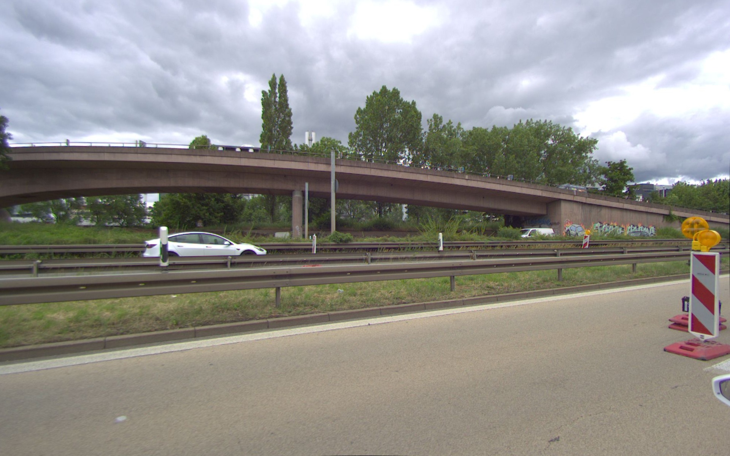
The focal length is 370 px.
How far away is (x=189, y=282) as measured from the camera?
553 centimetres

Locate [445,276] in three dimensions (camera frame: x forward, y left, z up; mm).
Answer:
(9846, -2042, -1143)

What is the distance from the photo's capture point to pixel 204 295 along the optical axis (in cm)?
654

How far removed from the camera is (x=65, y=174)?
36.2m

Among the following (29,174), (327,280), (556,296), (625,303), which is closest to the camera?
(327,280)

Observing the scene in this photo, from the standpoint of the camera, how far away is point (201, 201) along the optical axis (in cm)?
4916

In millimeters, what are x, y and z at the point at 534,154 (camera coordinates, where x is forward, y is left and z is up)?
(58768, -26077, 11479)

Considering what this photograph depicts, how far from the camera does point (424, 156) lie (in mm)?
59655

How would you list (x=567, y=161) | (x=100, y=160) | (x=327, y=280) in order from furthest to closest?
(x=567, y=161), (x=100, y=160), (x=327, y=280)

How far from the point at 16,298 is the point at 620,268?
14.5 meters

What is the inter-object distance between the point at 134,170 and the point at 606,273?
127 feet

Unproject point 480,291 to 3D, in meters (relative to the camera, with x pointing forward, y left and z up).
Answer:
(8.21, -2.48, -1.28)

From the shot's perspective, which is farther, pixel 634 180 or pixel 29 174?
pixel 634 180

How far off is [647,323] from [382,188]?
33326mm

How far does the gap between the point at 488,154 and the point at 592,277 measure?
5352 centimetres

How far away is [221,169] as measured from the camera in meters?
35.7

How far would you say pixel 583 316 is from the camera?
21.5ft

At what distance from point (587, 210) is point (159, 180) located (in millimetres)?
48766

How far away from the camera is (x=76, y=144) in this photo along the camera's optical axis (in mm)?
33357

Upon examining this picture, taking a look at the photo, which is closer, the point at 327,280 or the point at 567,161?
the point at 327,280

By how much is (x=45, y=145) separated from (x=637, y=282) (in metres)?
44.1

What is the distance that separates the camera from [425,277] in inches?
383

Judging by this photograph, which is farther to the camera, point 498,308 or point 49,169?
point 49,169
